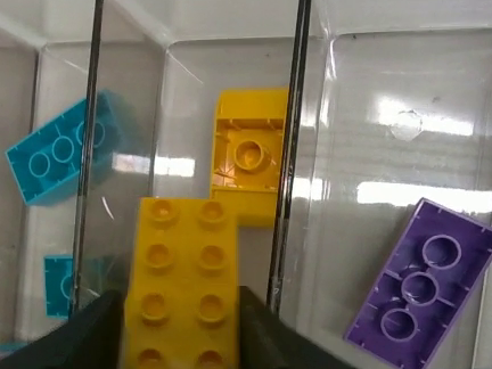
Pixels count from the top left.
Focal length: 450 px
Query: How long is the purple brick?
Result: 62 millimeters
